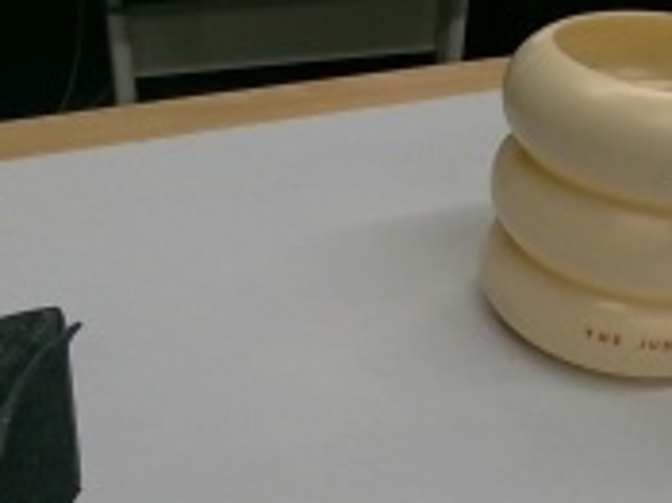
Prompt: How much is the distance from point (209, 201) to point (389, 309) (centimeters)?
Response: 11.1

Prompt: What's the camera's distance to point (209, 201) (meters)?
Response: 0.379

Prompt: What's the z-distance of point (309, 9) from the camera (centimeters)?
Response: 180.1

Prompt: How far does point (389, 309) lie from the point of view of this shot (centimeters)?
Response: 31.3

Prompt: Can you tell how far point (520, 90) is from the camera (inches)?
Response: 10.4

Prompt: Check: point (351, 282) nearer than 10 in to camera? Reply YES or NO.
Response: NO

